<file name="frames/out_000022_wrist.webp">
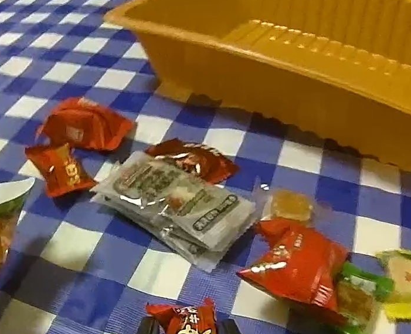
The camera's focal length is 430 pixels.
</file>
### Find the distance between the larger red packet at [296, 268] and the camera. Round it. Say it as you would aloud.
Eighteen centimetres.

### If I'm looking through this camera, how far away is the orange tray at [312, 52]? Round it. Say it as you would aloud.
Forty-one centimetres.

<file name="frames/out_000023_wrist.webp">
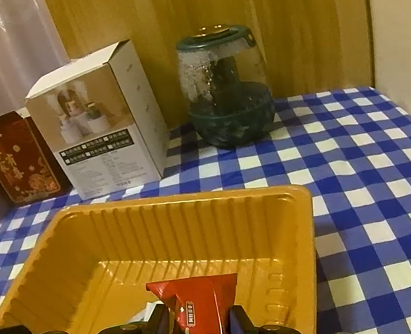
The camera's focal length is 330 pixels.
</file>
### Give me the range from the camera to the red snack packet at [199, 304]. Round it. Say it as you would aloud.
Thirteen centimetres.

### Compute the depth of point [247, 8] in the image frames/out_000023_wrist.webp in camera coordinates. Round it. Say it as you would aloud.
Forty-nine centimetres.

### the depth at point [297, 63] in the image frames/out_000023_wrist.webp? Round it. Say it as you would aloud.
Fifty-five centimetres.

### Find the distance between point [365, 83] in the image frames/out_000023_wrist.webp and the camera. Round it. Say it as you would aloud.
Fifty-seven centimetres.

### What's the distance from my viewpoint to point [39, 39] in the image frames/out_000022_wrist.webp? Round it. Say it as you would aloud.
Forty-four centimetres.

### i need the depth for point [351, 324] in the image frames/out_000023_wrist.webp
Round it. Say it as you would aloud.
Twenty-three centimetres.

